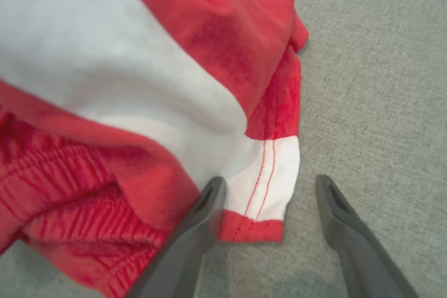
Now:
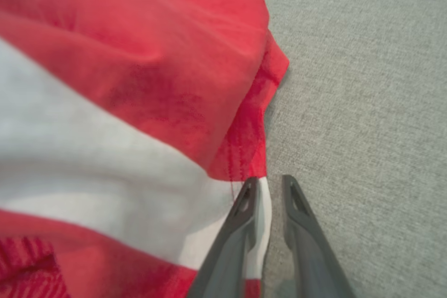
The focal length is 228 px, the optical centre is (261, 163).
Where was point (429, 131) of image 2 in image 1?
[438, 90]
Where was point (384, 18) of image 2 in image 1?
out of view
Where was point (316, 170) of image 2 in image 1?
[339, 123]
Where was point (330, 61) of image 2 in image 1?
[347, 33]
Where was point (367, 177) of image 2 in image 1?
[384, 128]
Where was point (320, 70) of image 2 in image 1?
[339, 40]
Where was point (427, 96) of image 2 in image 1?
[436, 62]
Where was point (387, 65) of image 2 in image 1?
[400, 36]
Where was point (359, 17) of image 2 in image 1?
out of view
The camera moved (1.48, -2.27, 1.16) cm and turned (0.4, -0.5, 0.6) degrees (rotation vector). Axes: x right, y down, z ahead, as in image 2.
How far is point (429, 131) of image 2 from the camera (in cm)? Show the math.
Same point in image 1: (438, 90)
Lens distortion: small
Without the rotation = (438, 90) rotated by (-0.4, 0.5, -0.6) degrees = (440, 89)
Disparity in y = 89 - 131 = -42 px
Pixels from centre = 89 - 163 = -74 px
Depth = (focal length * move down - pixels from centre * move ahead) / disparity = (228 * (-2.27) - (-74) * 1.16) / (-42) = (-517.56 - (-85.84)) / (-42) = -431.72 / (-42) = 10.3 cm
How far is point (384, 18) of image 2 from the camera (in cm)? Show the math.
Same point in image 1: out of view, so can't triangulate
Estimated depth ~ 14.0 cm
